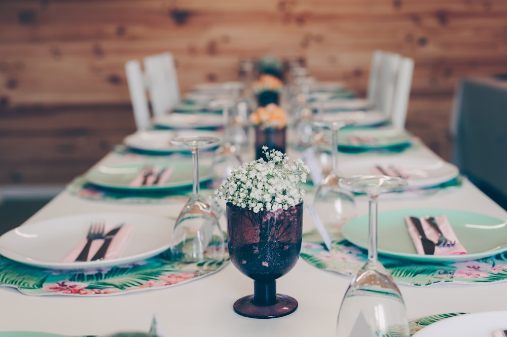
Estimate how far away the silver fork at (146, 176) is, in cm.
166.0
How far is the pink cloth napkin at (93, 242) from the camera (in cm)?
108.5
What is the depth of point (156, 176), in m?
1.63
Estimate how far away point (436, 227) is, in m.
1.06
